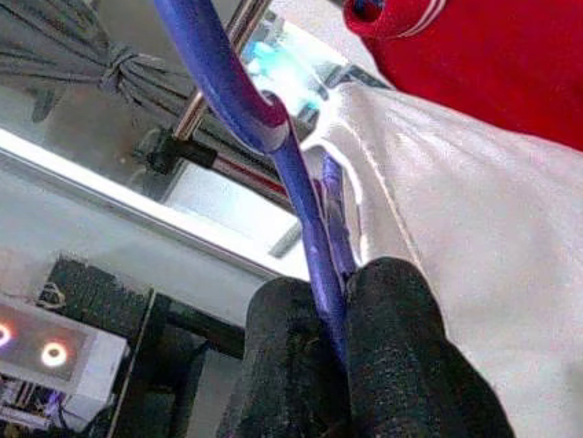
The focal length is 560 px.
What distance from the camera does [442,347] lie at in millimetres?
66

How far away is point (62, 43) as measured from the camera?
1257 mm

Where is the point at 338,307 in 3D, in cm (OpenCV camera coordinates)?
(0.7, 1.3, 7.9)

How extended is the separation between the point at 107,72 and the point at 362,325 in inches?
51.86

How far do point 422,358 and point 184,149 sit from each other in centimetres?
67.4

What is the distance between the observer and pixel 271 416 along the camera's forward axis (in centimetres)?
6.1

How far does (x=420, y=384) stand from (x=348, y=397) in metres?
0.011

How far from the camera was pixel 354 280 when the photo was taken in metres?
0.081

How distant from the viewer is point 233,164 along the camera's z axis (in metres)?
0.767

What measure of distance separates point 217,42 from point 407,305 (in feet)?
0.129

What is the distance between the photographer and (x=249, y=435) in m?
0.060

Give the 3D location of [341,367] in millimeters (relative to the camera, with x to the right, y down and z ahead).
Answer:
(7, 19, 72)

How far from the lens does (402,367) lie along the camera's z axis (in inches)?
2.44

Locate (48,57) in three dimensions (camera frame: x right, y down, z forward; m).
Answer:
(-0.531, -0.353, 1.265)

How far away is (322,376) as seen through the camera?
69 millimetres

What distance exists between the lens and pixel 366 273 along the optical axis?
80 mm
